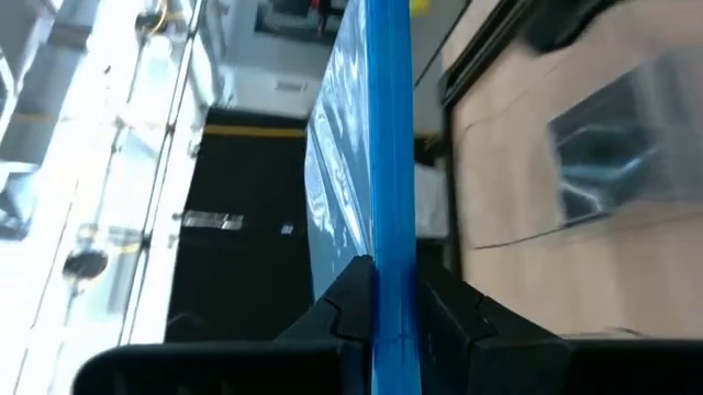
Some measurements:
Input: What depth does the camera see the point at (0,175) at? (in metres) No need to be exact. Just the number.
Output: 2.9
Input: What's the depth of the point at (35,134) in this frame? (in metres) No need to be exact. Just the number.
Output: 3.0
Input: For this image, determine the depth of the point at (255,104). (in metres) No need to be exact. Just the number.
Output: 3.5
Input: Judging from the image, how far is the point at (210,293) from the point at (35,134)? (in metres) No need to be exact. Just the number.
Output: 2.3
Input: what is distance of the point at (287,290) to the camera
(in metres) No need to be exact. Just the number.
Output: 2.2
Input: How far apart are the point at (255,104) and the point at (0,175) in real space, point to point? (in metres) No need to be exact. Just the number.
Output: 2.1
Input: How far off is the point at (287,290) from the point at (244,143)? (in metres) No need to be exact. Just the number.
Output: 1.0
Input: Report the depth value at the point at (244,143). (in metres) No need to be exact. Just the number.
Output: 2.4
